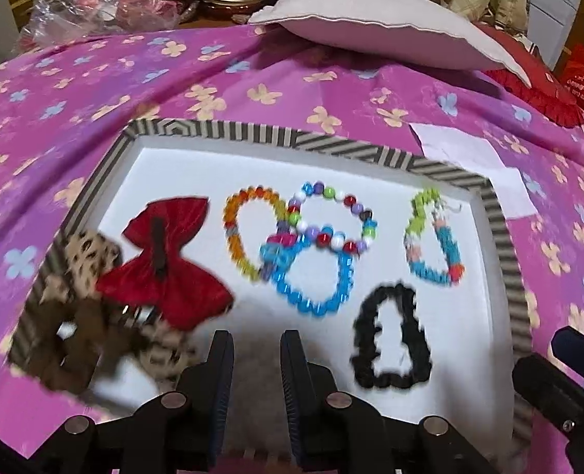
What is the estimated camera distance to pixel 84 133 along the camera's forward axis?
0.258m

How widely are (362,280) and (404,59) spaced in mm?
372

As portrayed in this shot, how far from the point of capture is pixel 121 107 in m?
0.284

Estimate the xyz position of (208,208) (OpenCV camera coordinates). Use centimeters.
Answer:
(-6.4, -2.2, 23.9)

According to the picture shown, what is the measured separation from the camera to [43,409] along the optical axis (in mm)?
138

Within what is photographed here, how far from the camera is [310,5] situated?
31.7cm

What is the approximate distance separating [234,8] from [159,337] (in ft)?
2.392

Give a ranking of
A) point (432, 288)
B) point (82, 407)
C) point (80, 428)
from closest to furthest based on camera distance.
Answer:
point (80, 428) → point (82, 407) → point (432, 288)

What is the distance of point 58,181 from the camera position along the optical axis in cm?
24.4

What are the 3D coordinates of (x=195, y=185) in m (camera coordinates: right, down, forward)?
(-0.078, -0.043, 0.252)

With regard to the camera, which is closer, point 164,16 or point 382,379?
point 382,379

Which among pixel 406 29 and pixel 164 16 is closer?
pixel 406 29

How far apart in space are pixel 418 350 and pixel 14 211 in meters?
0.353

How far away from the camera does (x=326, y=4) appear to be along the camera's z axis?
0.319 metres

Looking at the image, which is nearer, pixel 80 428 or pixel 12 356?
pixel 80 428

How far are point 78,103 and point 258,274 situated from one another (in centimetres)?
35.7

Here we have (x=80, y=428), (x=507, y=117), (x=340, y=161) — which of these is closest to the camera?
(x=80, y=428)

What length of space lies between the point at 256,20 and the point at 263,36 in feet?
0.442

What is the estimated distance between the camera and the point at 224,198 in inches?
9.69

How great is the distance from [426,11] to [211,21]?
49.5 centimetres

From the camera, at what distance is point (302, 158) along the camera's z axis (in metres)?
0.268

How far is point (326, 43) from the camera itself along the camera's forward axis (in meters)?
0.396

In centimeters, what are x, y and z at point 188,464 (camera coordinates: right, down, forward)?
(-2.5, 5.7, 6.2)
